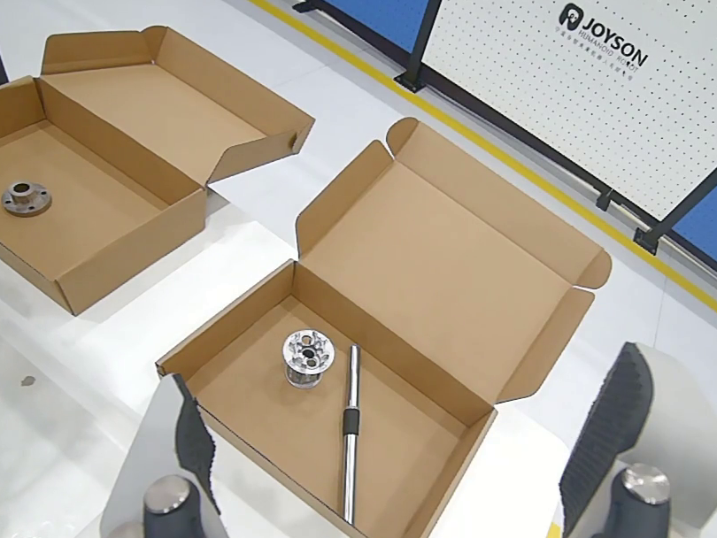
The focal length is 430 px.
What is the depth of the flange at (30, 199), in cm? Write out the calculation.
Actual size ≈ 5.6 cm
Endpoints: (2, 199), (51, 199)
Apparent size = 51 - 2 = 49 px
Depth = focal length * actual size / apparent size = 430 * 5.6 / 49 = 49.1 cm
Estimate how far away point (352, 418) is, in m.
0.490
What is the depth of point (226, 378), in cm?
48.7
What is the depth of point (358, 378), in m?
0.532
